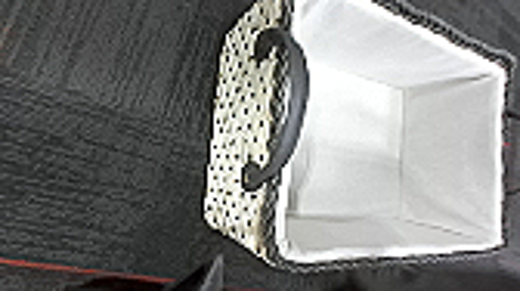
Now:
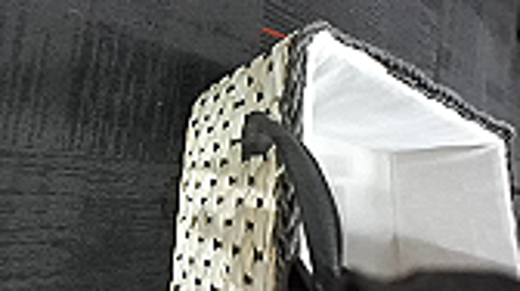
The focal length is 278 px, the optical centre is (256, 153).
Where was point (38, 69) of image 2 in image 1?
[151, 47]
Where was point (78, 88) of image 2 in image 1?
[179, 68]
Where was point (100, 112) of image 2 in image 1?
[191, 93]
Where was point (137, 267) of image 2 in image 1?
[198, 248]
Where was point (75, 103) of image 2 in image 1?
[173, 81]
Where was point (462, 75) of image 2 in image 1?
out of view
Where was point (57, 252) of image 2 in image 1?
[133, 213]
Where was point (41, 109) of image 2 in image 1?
[147, 81]
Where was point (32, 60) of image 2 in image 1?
[148, 39]
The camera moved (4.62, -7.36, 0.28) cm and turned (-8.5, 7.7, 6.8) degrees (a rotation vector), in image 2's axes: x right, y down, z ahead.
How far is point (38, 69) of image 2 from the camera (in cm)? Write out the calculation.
Match in image 1: (151, 47)
Lens distortion: small
Without the rotation = (151, 47) rotated by (8.5, -7.7, -6.8) degrees = (80, 5)
Shift in y = 5 - 69 = -64 px
Pixels from centre = 5 - 153 = -148 px
Depth = (focal length * move down - pixels from centre * move ahead) / shift = (278 * (-7.36) - (-148) * 0.28) / (-64) = (-2046.08 - (-41.44)) / (-64) = -2004.64 / (-64) = 31.3 cm
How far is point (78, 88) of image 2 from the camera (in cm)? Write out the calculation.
Match in image 1: (179, 68)
Lens distortion: small
Without the rotation = (179, 68) rotated by (8.5, -7.7, -6.8) degrees = (118, 28)
Shift in y = 28 - 88 = -60 px
Pixels from centre = 28 - 153 = -125 px
Depth = (focal length * move down - pixels from centre * move ahead) / shift = (278 * (-7.36) - (-125) * 0.28) / (-60) = (-2046.08 - (-35)) / (-60) = -2011.08 / (-60) = 33.5 cm
